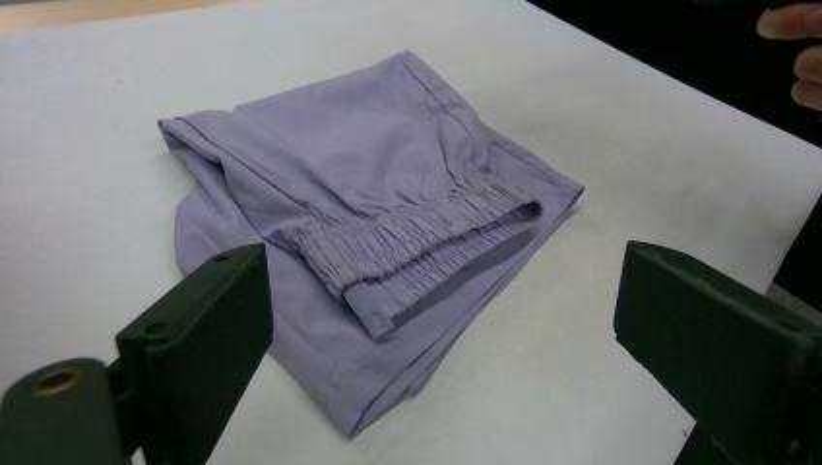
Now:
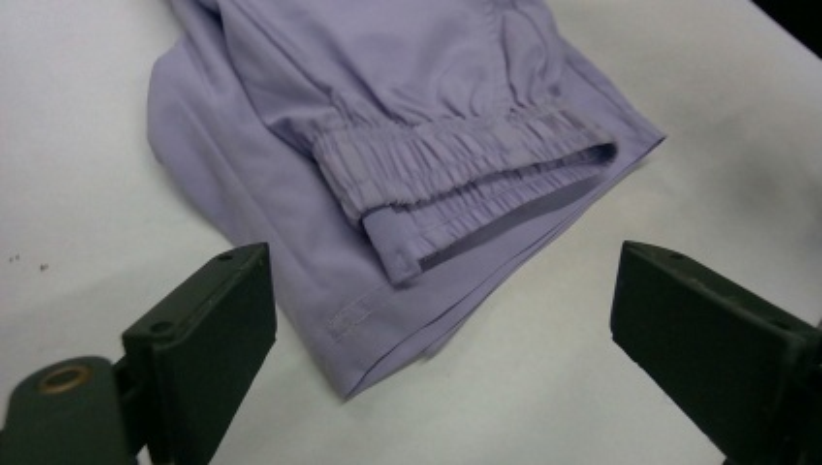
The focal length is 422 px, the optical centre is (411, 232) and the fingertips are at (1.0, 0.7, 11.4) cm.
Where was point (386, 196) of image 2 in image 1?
[359, 273]
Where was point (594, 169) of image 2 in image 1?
[526, 224]
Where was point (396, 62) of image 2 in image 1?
[357, 172]
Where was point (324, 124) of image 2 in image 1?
[306, 229]
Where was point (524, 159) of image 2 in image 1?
[464, 227]
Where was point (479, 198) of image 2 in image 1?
[434, 263]
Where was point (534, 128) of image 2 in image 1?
[471, 202]
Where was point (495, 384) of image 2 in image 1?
[473, 409]
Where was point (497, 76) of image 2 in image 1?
[438, 167]
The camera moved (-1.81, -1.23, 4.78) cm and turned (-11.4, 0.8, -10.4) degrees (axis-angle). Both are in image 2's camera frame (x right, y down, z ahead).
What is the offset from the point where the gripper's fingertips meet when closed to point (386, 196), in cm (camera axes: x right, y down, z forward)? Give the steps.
In image 1: (359, 273)
Lens distortion: small
Corrected for the turn = (359, 273) rotated by (11.4, -0.8, 10.4) degrees = (354, 179)
Parallax in x = 354 − 386 = -32 px
Pixels from centre = 354 − 411 = -57 px
Depth = (focal length × move right − pixels from centre × move ahead) ÷ parallax = (422 × (-1.81) − (-57) × 4.78) ÷ (-32) = (-763.82 − (-272.46)) ÷ (-32) = -491.36 ÷ (-32) = 15.4 cm
Right of the camera = (x − centre x) × depth ÷ focal length = (386 − 411) × 15.4 ÷ 422 = -0.9 cm
Down from the camera = (y − centre y) × depth ÷ focal length = (196 − 232) × 15.4 ÷ 422 = -1.3 cm
Offset = (right, down, depth) − fingertips = (-0.9, -1.3, 15.4) − (1.0, 0.7, 11.4) = (-1.9, -2.0, 4.0) cm
Is that point where the fingertips would close? no
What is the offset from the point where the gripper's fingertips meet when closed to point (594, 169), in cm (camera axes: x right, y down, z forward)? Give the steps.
In image 1: (526, 224)
Lens distortion: small
Corrected for the turn = (526, 224) rotated by (11.4, -0.8, 10.4) degrees = (529, 160)
Parallax in x = 529 − 594 = -65 px
Pixels from centre = 529 − 411 = 118 px
Depth = (focal length × move right − pixels from centre × move ahead) ÷ parallax = (422 × (-1.81) − 118 × 4.78) ÷ (-65) = (-763.82 − 564.04) ÷ (-65) = -1327.86 ÷ (-65) = 20.4 cm
Right of the camera = (x − centre x) × depth ÷ focal length = (594 − 411) × 20.4 ÷ 422 = 8.8 cm
Down from the camera = (y − centre y) × depth ÷ focal length = (169 − 232) × 20.4 ÷ 422 = -3.0 cm
Offset = (right, down, depth) − fingertips = (8.8, -3.0, 20.4) − (1.0, 0.7, 11.4) = (7.8, -3.7, 9.0) cm
Is that point where the fingertips would close? no
